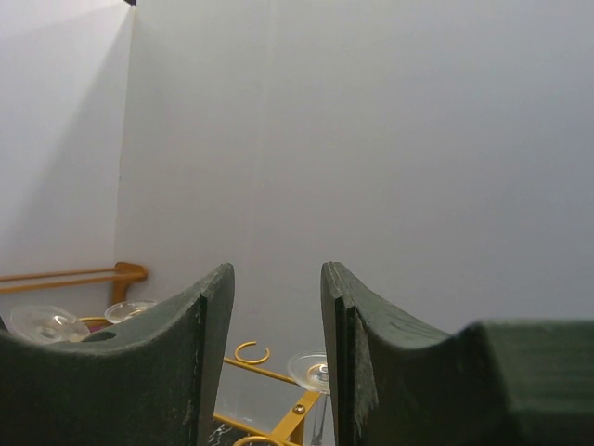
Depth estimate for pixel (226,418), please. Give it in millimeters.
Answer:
794mm
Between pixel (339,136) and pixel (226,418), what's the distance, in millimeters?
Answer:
652mm
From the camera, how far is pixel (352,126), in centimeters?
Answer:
73.9cm
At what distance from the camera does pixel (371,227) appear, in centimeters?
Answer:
72.4cm
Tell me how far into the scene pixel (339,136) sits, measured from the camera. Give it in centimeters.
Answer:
74.8cm
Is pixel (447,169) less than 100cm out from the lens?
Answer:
yes
